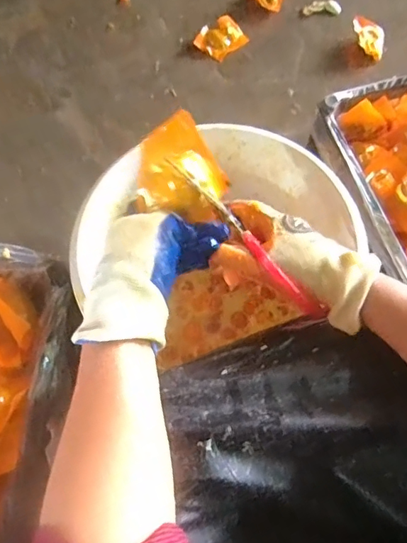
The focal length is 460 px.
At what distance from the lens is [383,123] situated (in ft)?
2.306

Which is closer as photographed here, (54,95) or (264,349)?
(264,349)

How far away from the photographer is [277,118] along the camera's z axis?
3.248ft

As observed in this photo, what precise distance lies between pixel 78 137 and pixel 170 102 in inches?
8.38

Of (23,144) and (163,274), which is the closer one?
(163,274)

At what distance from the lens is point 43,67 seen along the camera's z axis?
105.6 cm

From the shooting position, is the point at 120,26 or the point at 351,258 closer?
the point at 351,258

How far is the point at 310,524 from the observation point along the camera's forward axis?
1.172ft

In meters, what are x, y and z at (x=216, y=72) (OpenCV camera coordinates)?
(0.030, -0.447, 1.030)

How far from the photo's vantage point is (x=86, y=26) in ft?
3.597

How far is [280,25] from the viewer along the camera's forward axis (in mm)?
1068

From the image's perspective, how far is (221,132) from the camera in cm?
56.1

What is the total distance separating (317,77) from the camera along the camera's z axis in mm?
1013

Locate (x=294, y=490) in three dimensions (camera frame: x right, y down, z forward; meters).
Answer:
(0.072, 0.173, 0.363)

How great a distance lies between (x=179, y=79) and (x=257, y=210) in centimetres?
73.5

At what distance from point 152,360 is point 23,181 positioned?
75.8 centimetres

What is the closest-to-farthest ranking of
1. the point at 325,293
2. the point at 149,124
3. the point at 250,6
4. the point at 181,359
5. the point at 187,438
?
1. the point at 187,438
2. the point at 325,293
3. the point at 181,359
4. the point at 149,124
5. the point at 250,6

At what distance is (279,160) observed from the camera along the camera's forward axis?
22.15 inches

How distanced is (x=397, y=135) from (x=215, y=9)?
63.6 cm

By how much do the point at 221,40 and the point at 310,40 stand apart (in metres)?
0.204

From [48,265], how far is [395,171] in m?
0.511

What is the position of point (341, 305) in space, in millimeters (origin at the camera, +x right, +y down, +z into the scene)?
(106, 26, 351)

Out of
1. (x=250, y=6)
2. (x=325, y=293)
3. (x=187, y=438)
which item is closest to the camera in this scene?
(x=187, y=438)
